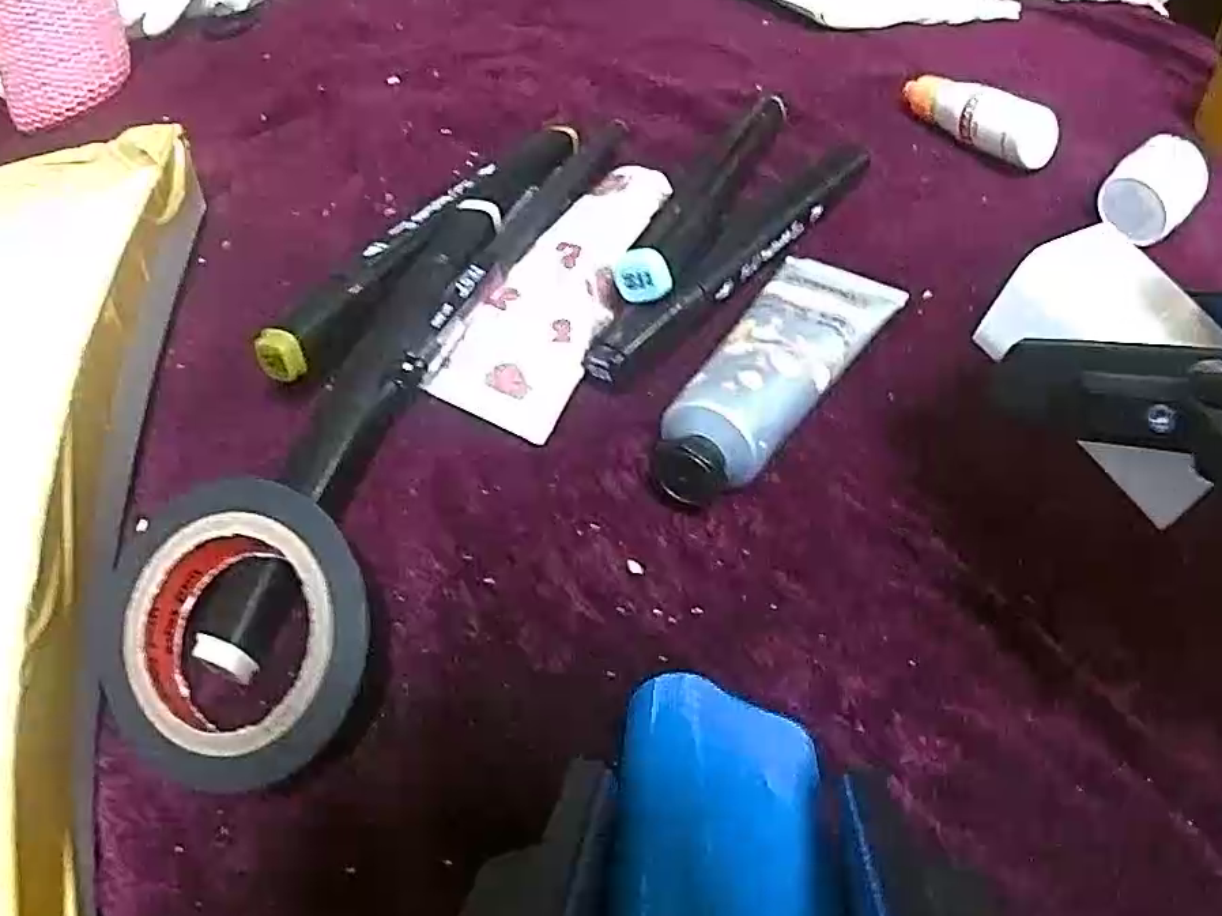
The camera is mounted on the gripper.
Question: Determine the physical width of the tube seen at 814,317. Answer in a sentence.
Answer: A gripper closing on the tube seen at 814,317 needs an opening of about 26 millimeters.

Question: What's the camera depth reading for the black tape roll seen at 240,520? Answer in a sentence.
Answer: From the lens, the black tape roll seen at 240,520 is about 143 millimeters away.

